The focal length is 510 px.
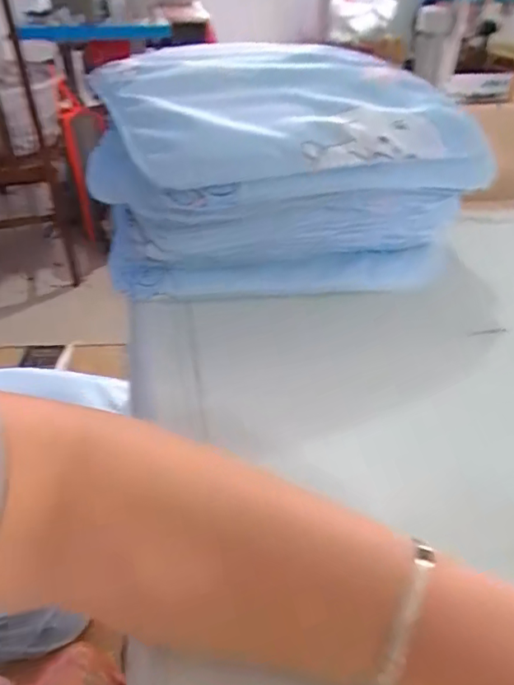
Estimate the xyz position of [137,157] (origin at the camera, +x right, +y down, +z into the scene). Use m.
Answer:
(-0.100, -0.155, 0.424)

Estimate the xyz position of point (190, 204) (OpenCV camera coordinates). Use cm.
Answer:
(-5.2, -10.9, 40.1)

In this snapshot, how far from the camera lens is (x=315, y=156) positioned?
0.405 meters

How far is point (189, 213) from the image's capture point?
16.28 inches

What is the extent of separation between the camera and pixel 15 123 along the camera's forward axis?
1559mm

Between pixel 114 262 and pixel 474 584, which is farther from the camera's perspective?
pixel 114 262

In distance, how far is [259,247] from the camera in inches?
18.76

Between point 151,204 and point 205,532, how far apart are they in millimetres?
299

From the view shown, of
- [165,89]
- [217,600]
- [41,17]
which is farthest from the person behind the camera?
[41,17]

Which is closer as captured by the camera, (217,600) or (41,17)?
(217,600)

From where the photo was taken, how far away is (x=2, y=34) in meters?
1.419

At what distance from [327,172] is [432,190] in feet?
0.354

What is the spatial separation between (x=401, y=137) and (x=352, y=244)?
102 mm

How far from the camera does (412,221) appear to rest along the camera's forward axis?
0.476 m

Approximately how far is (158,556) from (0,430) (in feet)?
0.269

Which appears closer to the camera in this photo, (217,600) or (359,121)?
(217,600)

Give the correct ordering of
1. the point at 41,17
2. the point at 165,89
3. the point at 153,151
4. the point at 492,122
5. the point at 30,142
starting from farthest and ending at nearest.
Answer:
the point at 41,17 > the point at 30,142 > the point at 492,122 > the point at 165,89 > the point at 153,151

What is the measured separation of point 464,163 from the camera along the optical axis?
1.459ft

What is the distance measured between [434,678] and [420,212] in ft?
1.244

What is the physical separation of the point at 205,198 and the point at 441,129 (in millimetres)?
238

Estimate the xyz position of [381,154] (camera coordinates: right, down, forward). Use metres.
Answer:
(0.101, -0.153, 0.412)

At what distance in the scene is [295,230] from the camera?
1.533 feet

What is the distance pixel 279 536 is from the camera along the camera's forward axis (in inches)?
8.21
